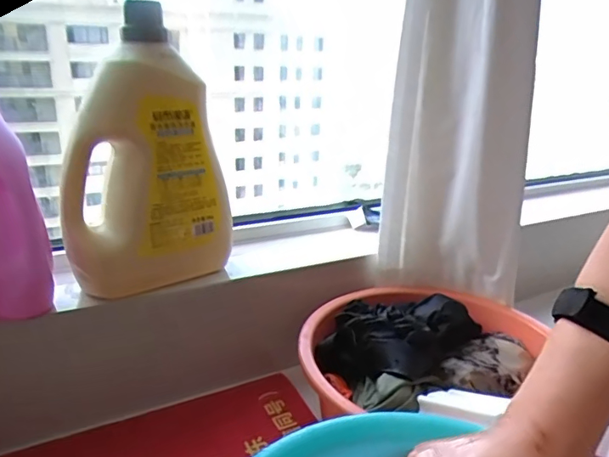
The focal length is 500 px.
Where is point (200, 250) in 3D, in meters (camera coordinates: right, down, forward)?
(-0.148, 0.031, 0.709)

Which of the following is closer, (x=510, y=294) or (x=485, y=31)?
(x=485, y=31)

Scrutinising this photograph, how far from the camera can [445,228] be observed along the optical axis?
79.4cm

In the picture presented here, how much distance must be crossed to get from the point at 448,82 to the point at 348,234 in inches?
13.81

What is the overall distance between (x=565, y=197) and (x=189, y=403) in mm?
1062

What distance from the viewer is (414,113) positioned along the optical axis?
2.520 ft

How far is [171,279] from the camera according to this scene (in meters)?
0.700

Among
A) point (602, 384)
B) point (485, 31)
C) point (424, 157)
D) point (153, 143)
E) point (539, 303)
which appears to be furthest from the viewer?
point (539, 303)

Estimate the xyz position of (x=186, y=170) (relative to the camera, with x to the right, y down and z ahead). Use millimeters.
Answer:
(-155, -76, 657)

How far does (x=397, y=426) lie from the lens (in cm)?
50.4

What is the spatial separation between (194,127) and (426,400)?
45.0 centimetres

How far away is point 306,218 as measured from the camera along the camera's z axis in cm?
92.7

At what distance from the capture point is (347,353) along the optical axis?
0.685m

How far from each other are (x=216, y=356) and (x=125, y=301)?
215 millimetres

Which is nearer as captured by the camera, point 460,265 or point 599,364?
point 599,364

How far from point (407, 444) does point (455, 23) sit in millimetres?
570

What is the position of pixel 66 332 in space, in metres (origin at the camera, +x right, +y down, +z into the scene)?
(-0.310, 0.136, 0.653)

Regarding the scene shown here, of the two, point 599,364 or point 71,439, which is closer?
point 599,364

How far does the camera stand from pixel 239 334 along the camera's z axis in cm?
82.2

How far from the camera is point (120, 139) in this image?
59.2 centimetres

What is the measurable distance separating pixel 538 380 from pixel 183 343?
567mm

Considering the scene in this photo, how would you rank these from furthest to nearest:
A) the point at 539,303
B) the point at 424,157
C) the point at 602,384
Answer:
the point at 539,303 > the point at 424,157 > the point at 602,384

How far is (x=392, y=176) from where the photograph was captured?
79.0 cm
